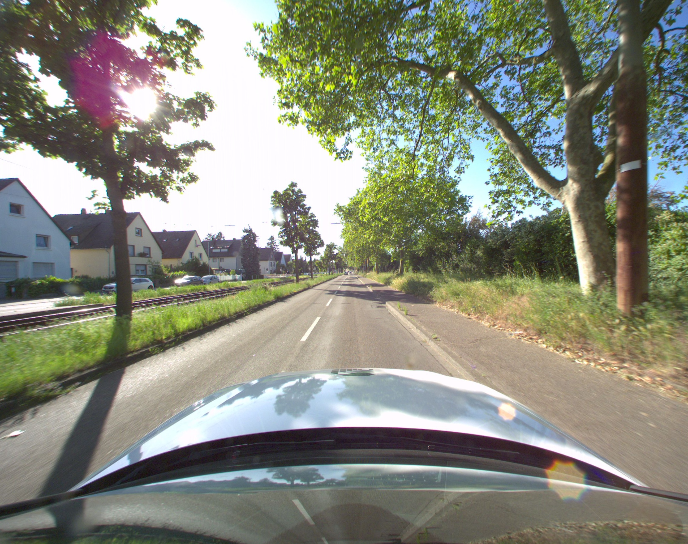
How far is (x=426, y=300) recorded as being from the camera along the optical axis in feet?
36.8

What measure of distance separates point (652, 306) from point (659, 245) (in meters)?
7.03

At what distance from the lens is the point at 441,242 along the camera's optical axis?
1029 inches

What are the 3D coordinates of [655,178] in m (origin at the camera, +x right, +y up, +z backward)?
(10.97, 3.24, -9.22)

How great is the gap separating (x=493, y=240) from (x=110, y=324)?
67.4 ft

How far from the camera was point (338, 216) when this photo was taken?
23.6 meters

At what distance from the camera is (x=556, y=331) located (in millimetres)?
4490

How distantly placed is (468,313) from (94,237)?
150ft

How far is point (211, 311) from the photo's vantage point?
8083mm

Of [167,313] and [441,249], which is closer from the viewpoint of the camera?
[167,313]

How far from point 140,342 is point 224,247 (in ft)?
234

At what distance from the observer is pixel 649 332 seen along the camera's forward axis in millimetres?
3435

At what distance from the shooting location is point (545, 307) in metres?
4.85

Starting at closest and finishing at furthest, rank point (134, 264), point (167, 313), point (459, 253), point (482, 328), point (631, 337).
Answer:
1. point (631, 337)
2. point (482, 328)
3. point (167, 313)
4. point (459, 253)
5. point (134, 264)

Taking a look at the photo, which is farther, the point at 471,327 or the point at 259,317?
the point at 259,317

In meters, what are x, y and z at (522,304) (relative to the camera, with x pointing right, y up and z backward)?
(3.94, -0.77, -5.84)

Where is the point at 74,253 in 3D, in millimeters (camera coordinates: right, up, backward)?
(-34938, 2189, -32741)

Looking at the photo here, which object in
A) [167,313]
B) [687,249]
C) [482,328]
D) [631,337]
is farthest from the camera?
[687,249]

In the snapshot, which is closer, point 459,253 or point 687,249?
point 687,249

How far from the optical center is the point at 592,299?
15.8 feet

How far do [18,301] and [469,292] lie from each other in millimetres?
29091

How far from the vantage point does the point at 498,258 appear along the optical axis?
18037 millimetres

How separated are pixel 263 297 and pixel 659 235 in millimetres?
15214
